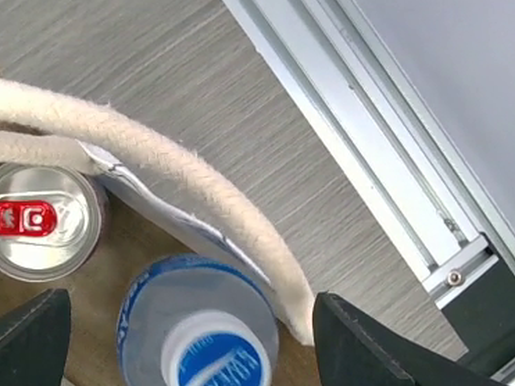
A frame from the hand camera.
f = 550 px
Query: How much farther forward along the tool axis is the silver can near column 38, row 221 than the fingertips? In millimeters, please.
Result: 64mm.
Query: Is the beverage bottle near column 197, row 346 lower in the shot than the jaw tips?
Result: Yes.
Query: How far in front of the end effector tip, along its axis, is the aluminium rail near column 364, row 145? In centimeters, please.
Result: 22.5cm.
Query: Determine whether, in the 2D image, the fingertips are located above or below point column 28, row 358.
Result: Above.
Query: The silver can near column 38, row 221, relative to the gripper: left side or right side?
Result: Left.
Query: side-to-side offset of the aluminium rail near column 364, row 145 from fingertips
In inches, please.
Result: Right by 4.8in.
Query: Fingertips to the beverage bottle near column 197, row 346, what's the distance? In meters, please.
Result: 0.013m.
